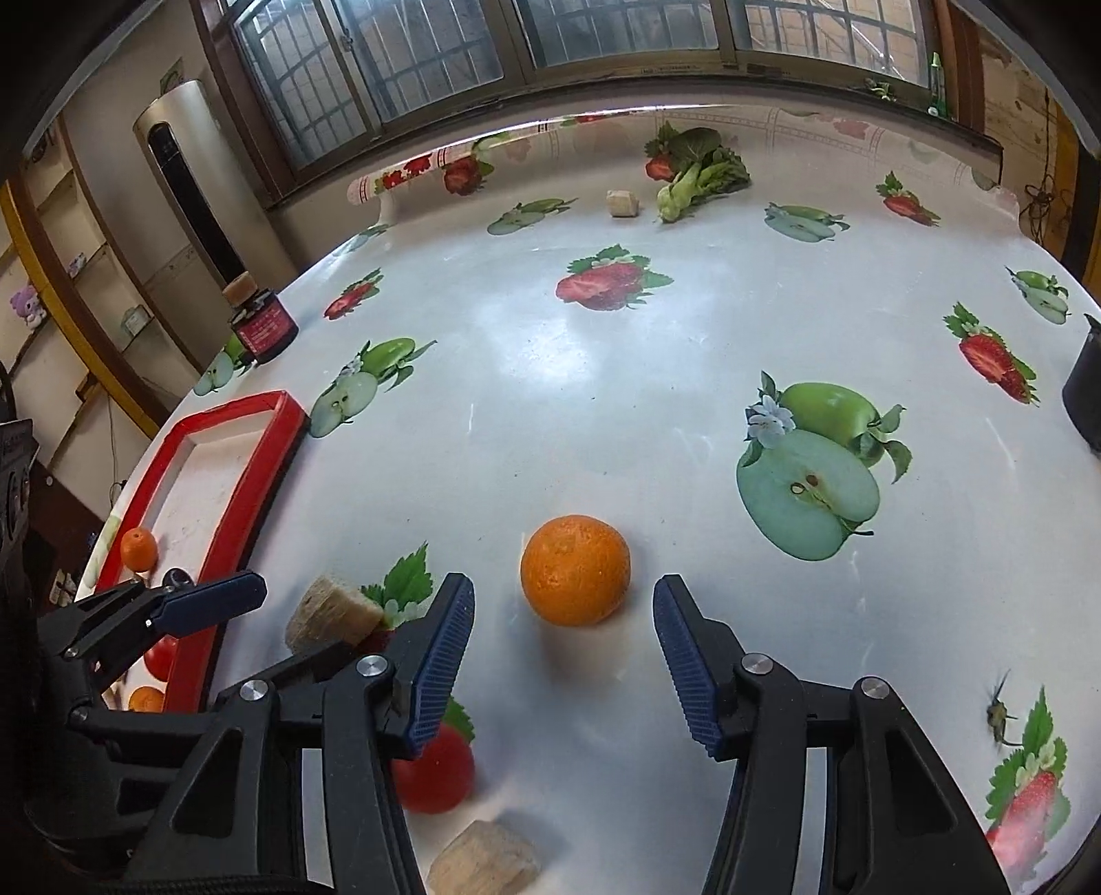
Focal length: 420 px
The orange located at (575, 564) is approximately 3.3 cm in width.
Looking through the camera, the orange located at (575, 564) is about 11.9 cm away.
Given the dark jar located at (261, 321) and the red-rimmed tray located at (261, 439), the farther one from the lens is the dark jar.
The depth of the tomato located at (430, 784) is 9.1 cm.
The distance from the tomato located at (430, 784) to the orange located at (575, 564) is 7.8 cm.
